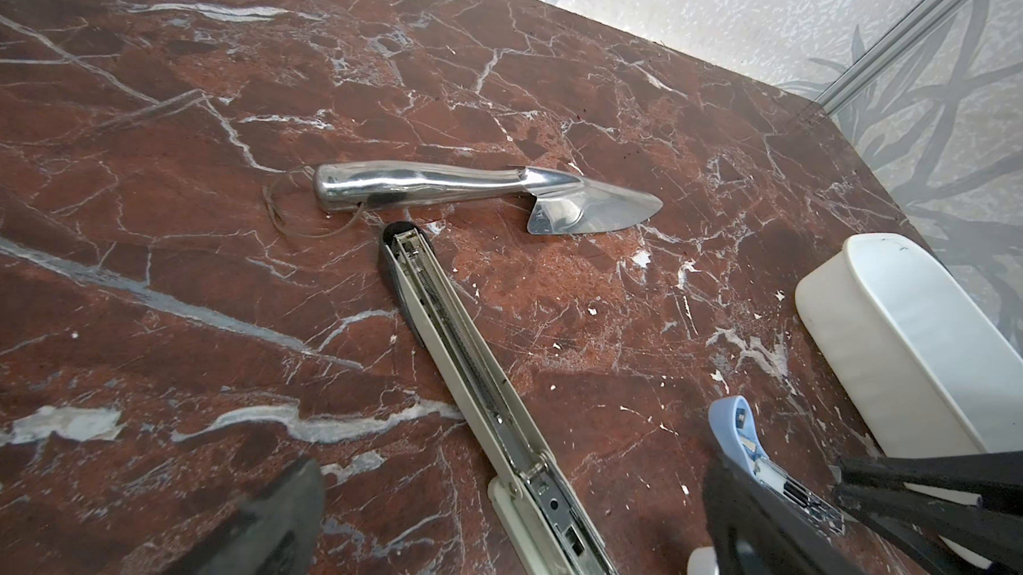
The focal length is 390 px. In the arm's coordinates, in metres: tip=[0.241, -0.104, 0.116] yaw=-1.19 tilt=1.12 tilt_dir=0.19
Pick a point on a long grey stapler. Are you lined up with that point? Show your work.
Long grey stapler: at (469, 369)
Spot straight below the gripper: (419, 515)
Offset right in the picture ~ 0.014 m
Offset up in the picture ~ 0.058 m
Picture right, in the arm's axes = (cos(yaw), sin(yaw)) = (cos(-1.19), sin(-1.19)) = (0.372, -0.928)
Picture up, in the arm's axes = (-sin(yaw), cos(yaw)) = (0.928, 0.372)
Move = offset right * picture right + offset up * picture up = 0.014 * (0.372, -0.928) + 0.058 * (0.928, 0.372) = (0.059, 0.009) m
New position = tip + move = (0.241, -0.104) + (0.059, 0.009) = (0.300, -0.095) m
Length of the move = sqrt(0.059**2 + 0.009**2) = 0.060 m
Lined up (within 0.02 m)? 0.060 >= 0.02, so no
